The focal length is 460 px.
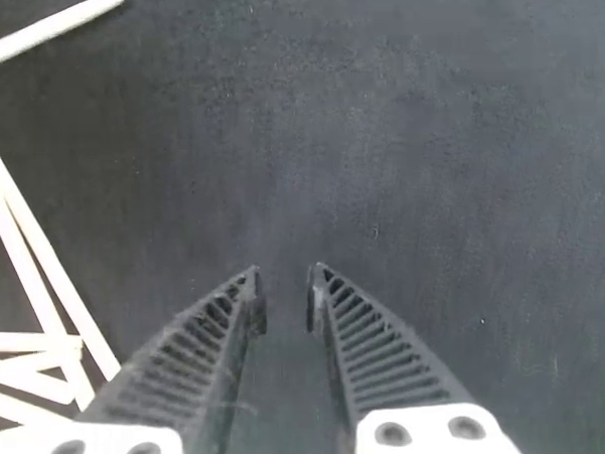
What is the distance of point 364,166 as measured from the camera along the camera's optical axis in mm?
197

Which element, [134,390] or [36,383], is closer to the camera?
[134,390]

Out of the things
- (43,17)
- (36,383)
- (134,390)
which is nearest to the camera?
(134,390)

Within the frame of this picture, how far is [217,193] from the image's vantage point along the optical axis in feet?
0.609

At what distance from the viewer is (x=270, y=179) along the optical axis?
19.0 centimetres

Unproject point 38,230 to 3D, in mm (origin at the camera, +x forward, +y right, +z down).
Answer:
(173, -99, 1)

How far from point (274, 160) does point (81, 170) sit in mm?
76

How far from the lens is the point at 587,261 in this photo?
20.1 centimetres

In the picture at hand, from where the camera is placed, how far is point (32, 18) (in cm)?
18.9

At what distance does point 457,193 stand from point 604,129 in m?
0.083

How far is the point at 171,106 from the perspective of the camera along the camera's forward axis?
0.625ft

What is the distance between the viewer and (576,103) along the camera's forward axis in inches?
8.54

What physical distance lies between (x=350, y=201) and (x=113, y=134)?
101 mm

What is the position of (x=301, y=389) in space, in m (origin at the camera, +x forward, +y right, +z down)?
(0.175, 0.000, 0.062)

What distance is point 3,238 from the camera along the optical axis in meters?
0.170

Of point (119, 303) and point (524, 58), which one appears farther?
point (524, 58)

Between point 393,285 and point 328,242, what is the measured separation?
0.105 feet

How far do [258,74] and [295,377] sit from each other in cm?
12.7

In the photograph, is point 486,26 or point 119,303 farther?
point 486,26

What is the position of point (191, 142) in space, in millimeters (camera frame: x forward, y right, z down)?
(189, -46, -35)

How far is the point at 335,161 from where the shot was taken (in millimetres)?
195

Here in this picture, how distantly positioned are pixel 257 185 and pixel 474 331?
108 mm

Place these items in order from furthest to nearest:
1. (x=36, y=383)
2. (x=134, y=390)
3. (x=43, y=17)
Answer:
(x=43, y=17) > (x=36, y=383) > (x=134, y=390)
